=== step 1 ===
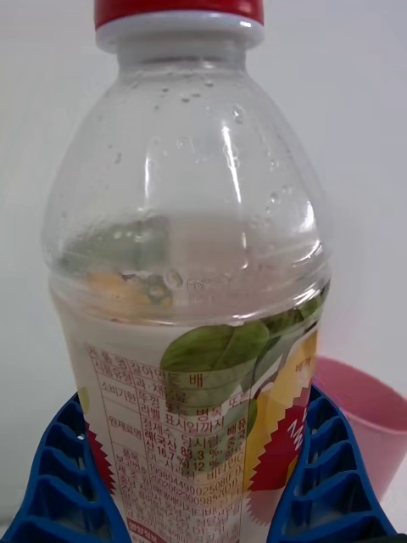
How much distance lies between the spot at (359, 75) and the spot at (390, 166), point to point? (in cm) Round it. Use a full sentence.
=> The Euclidean distance from the spot at (359, 75) to the spot at (390, 166) measures 13 cm.
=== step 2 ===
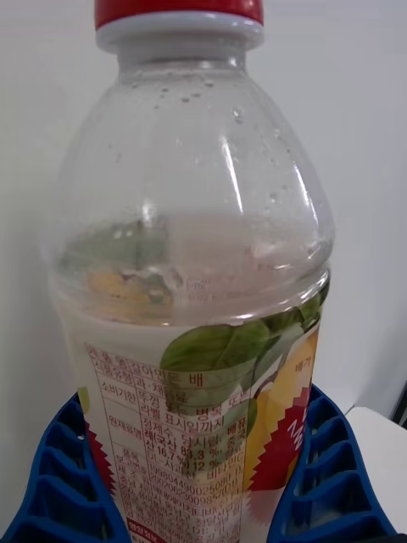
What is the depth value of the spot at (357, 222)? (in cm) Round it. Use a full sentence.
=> From the look of it, the spot at (357, 222) is 38 cm from the camera.
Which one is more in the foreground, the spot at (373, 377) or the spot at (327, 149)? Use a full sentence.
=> When the spot at (373, 377) and the spot at (327, 149) are compared by distance to the camera, the closer is the spot at (327, 149).
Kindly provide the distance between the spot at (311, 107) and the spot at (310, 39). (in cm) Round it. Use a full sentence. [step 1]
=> The segment joining the spot at (311, 107) and the spot at (310, 39) has a length of 7 cm.
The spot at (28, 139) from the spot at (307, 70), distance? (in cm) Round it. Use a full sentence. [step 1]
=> distance from the spot at (28, 139) to the spot at (307, 70) is roughly 32 cm
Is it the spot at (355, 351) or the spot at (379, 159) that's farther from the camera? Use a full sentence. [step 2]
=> Of the spot at (355, 351) and the spot at (379, 159), the one with the larger depth is the spot at (355, 351).
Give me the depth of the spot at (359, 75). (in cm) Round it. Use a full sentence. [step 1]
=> Relative to the camera, the spot at (359, 75) sits at a depth of 40 cm.
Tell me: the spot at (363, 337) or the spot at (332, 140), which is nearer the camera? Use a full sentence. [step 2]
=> Weighing the spot at (363, 337) against the spot at (332, 140) for camera distance, the nearer is the spot at (332, 140).
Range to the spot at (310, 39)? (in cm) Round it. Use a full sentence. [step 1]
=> In camera coordinates, the spot at (310, 39) has a depth of 37 cm.
